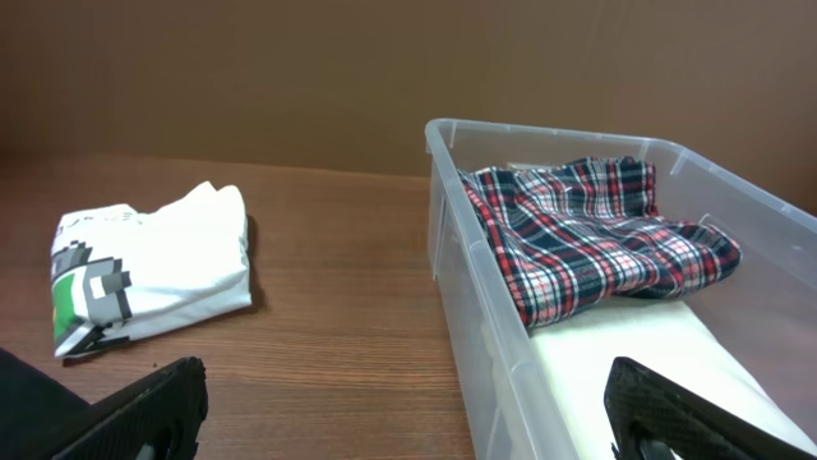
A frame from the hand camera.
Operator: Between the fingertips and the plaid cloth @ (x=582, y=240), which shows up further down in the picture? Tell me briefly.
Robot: The fingertips are further down in the picture.
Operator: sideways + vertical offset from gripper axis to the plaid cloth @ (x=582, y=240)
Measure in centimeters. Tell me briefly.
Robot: Move 13.1 centimeters right and 7.2 centimeters down.
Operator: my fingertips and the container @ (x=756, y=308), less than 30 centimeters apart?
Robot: no
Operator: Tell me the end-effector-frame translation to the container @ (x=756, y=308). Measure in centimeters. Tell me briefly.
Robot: Go 27.3 centimeters right, 12.5 centimeters down and 19.3 centimeters forward.
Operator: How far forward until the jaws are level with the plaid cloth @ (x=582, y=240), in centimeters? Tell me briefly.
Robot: That'd be 20.8 centimeters.
